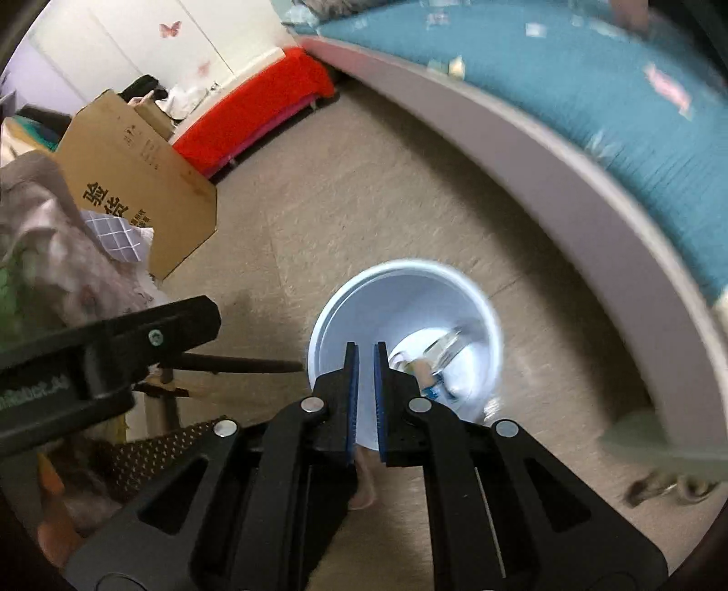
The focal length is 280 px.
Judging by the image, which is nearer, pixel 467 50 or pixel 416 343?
pixel 467 50

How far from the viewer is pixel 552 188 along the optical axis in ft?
0.797

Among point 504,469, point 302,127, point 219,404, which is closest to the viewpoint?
point 504,469

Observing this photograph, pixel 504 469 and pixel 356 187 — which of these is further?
pixel 356 187

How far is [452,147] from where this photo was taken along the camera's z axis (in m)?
0.773

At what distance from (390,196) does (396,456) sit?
76.8 cm

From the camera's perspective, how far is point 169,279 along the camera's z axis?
1086 millimetres

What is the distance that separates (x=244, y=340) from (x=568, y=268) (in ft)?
2.859

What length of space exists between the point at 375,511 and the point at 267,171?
49.39 inches

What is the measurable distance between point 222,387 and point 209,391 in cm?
6.5

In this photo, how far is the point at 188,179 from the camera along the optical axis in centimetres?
99.6

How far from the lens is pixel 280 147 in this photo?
1.155m

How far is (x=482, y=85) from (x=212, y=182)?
147.1cm

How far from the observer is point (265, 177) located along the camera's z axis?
3.550 feet

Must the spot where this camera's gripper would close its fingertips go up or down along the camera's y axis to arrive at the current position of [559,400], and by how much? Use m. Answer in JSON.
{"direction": "down", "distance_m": 0.195}

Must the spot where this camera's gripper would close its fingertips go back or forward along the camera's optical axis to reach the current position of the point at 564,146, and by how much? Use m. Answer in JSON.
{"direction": "forward", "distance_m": 0.064}

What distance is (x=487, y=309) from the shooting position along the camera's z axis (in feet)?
0.984

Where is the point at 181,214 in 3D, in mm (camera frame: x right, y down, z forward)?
(-758, -277, 943)

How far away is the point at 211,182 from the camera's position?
1.308m

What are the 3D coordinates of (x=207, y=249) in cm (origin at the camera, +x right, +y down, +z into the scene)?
(-66.9, -13.7, 103.9)

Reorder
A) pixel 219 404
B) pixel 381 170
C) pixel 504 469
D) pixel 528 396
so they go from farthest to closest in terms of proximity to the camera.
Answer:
1. pixel 381 170
2. pixel 219 404
3. pixel 528 396
4. pixel 504 469

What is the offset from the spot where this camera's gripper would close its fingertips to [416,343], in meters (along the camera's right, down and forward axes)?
(0.088, 0.074, 0.362)

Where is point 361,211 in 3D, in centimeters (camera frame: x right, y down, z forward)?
(-1.5, -20.5, 79.5)

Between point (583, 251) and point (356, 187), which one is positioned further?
point (356, 187)

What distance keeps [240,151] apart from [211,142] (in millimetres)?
159

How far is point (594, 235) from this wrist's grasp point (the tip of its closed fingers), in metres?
0.254

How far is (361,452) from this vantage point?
51.4cm
